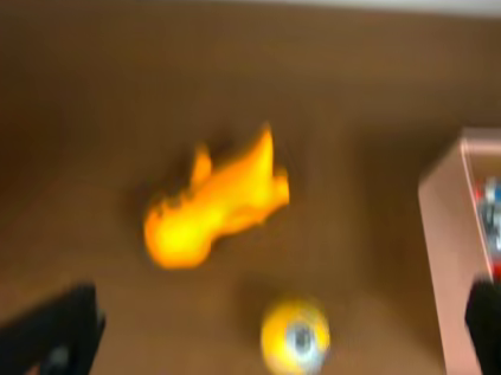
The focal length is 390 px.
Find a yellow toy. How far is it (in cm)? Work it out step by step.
Position in the image: (237, 192)
Edge pixels: (146, 240), (273, 156)
Size in the image = √((273 − 146)² + (240 − 156)²) = 152 px
Real size ≈ 13.6 cm
Distance from the camera = focal length × real size / size in the image = 390 × 13.6 / 152 = 34.9 cm
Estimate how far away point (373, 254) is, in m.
0.40
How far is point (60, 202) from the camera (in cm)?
39.9
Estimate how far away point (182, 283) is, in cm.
36.9
